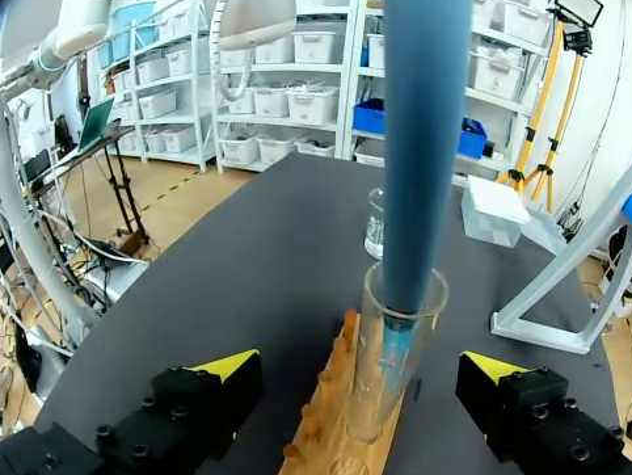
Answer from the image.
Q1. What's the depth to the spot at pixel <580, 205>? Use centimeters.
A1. 155.3 centimeters

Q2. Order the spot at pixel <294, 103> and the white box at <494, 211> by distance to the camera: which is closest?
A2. the white box at <494, 211>

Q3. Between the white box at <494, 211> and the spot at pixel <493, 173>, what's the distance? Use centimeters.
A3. 180.4 centimeters

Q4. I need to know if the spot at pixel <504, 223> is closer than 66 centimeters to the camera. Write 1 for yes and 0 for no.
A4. 1

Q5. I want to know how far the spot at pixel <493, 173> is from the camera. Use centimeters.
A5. 176.4 centimeters

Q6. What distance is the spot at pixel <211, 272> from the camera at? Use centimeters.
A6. 36.0 centimeters

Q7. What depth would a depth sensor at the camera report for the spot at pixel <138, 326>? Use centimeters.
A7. 28.4 centimeters

